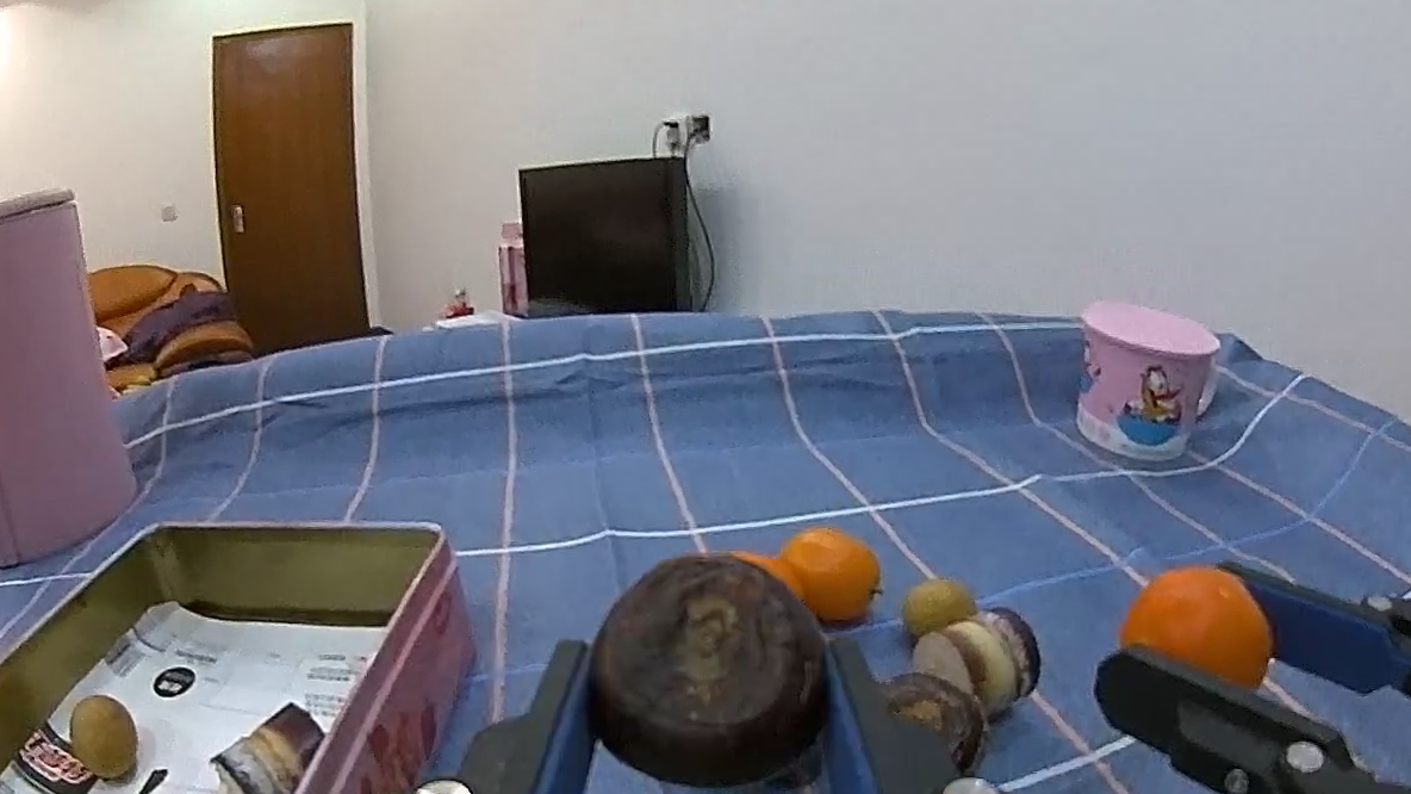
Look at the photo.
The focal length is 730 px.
Which way must the dark brown wrinkled passion fruit located at <710, 671> move to reach the small green fruit located at <939, 603>, left or right?
Right.

The dark brown wrinkled passion fruit located at <710, 671> is the target. Does the small green fruit located at <939, 603> need to go farther from the camera or closer to it to reach it? Answer with one word.
Closer.

The gripper's maximum opening is 0.015 m. Is the dark brown wrinkled passion fruit located at <710, 671> too wide to go between the fingers? (yes/no)
Yes.

Okay, so there's the pink tin box located at <423, 652>. Is the dark brown wrinkled passion fruit located at <710, 671> farther from the camera than that, or closer?
Closer.

Which way along the image's horizontal axis does the pink tin box located at <423, 652> need to go to meet the dark brown wrinkled passion fruit located at <710, 671>? Reply with left or right.
Right.

